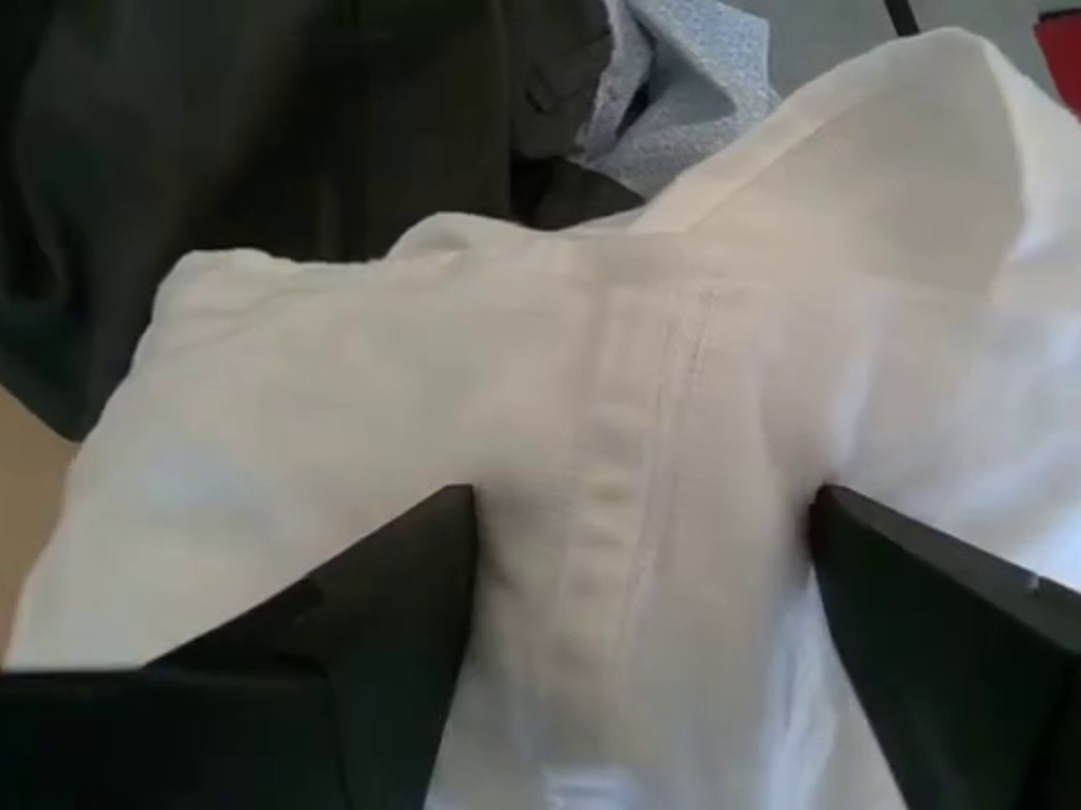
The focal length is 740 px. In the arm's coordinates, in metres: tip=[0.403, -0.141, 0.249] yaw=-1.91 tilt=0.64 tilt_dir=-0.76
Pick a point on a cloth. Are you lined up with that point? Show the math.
Cloth: at (636, 518)
Where the gripper would land if lowered straight down: (647, 530)
Offset right in the picture ≈ -0.005 m
Offset up in the picture ≈ 0.001 m
Picture right, in the arm's axes = (cos(yaw), sin(yaw)) = (cos(-1.91), sin(-1.91)) = (-0.333, -0.943)
Picture up, in the arm's axes = (-sin(yaw), cos(yaw)) = (0.943, -0.333)
Move = offset right * picture right + offset up * picture up = -0.005 * (-0.333, -0.943) + 0.001 * (0.943, -0.333) = (0.003, 0.004) m
New position = tip + move = (0.403, -0.141) + (0.003, 0.004) = (0.406, -0.137) m
Distance to move = sqrt(0.003^2 + 0.004^2) = 0.005 m
Lined up (within 0.02 m)? 0.005 < 0.02, so yes
